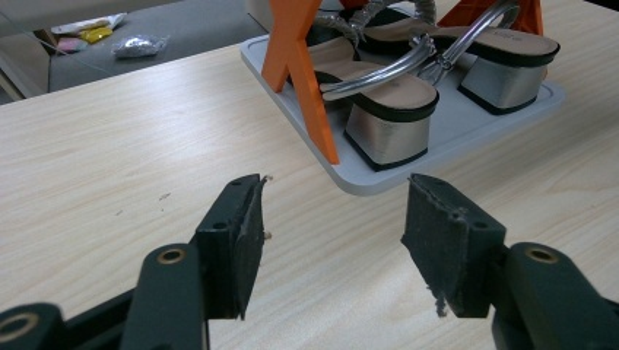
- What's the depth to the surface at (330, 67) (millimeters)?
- 272 millimeters
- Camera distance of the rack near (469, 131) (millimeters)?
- 263 millimeters
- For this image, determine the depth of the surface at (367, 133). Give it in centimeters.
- 22.9 centimeters
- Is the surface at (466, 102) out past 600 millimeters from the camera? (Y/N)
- N
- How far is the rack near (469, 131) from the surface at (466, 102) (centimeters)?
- 4.0 centimeters
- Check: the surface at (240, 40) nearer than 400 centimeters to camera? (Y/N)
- Y
